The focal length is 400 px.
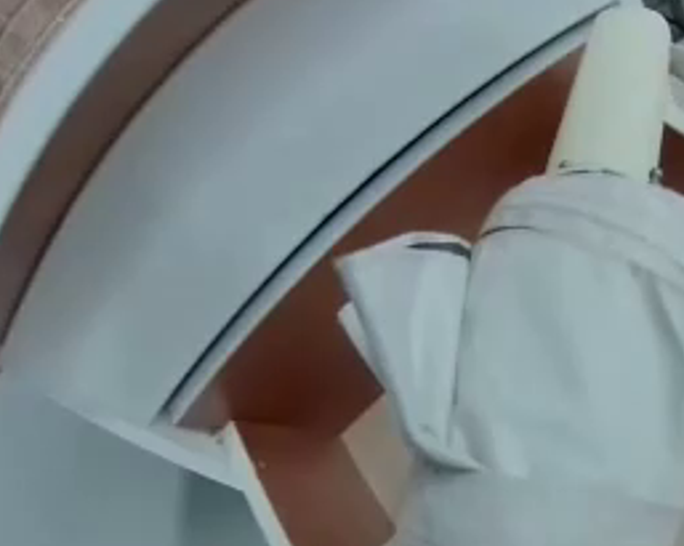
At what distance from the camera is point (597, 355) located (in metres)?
0.054

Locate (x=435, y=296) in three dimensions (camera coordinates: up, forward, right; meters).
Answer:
(-0.004, 0.074, 0.017)

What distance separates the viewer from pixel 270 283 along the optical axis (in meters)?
0.197

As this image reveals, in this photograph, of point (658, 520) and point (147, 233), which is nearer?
point (658, 520)

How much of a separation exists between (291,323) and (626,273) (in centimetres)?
17.0

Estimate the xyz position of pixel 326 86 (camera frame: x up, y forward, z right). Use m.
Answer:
(0.072, 0.164, -0.009)

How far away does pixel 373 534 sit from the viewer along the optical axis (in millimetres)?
221

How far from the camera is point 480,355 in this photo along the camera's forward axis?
66 millimetres

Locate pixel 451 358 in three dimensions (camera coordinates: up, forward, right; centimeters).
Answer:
(-1.5, 6.8, 1.9)

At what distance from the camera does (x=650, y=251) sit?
0.057 m

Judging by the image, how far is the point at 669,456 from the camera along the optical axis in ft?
0.145

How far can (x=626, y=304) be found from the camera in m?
0.055

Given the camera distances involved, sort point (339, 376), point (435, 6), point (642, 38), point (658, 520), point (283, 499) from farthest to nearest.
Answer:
point (339, 376) → point (283, 499) → point (435, 6) → point (642, 38) → point (658, 520)

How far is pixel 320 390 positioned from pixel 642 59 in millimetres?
233

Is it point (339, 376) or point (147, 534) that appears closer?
point (339, 376)

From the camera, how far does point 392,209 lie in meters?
0.189

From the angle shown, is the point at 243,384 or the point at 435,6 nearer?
the point at 435,6

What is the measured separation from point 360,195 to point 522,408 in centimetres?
14.3

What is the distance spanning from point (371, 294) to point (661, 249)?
54mm

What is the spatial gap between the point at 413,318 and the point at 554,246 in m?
0.029

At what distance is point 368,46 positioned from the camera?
0.160 meters

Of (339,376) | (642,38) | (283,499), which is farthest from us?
(339,376)

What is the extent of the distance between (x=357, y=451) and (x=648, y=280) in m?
0.261
